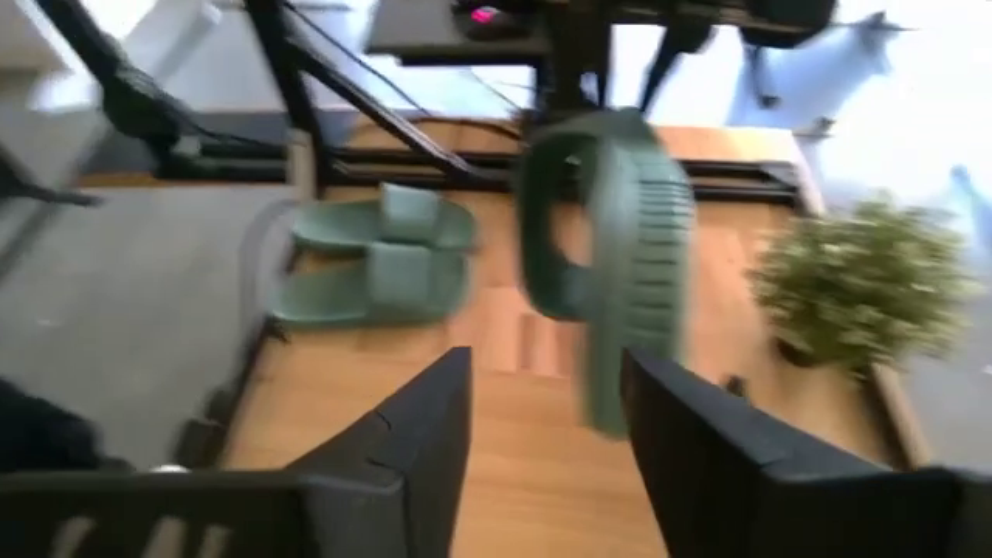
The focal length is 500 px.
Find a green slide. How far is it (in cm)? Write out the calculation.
Pixel: (411, 217)
Edge pixels: (296, 221), (471, 216)
Size in pixels = sqrt((471 - 296)^2 + (221 - 216)^2) = 175 px
Real size ≈ 24.1 cm
Depth = focal length * real size / size in pixels = 500 * 24.1 / 175 = 68.9 cm
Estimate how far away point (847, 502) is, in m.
0.046
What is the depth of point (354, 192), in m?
0.770
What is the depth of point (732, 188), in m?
0.778
